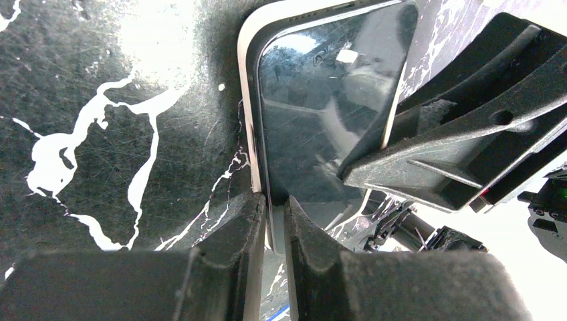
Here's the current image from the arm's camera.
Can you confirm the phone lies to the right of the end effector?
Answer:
Yes
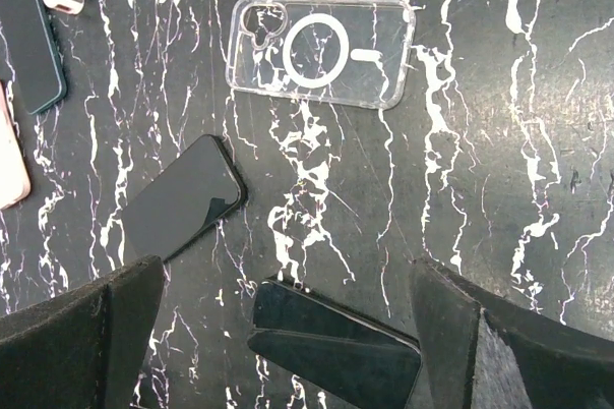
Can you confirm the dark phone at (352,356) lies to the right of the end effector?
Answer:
Yes
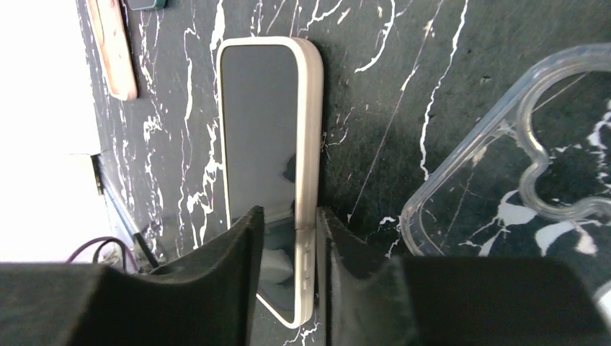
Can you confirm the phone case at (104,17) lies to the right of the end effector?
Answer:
No
